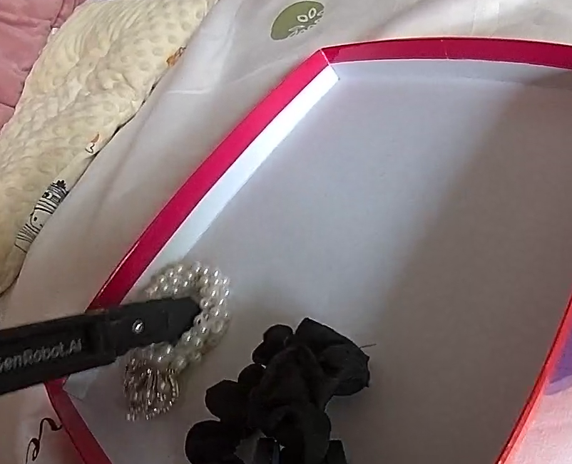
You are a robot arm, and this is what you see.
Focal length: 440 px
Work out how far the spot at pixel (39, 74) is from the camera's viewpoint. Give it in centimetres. Somewhere near 53.5 centimetres.
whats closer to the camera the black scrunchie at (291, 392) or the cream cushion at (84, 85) The black scrunchie, I think.
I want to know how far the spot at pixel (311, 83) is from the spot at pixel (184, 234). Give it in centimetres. About 14.2 centimetres apart.
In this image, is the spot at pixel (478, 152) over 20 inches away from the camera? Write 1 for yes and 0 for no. 0
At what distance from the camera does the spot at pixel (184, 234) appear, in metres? The depth is 0.252 metres.
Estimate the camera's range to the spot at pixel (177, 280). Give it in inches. Depth: 8.7 inches.
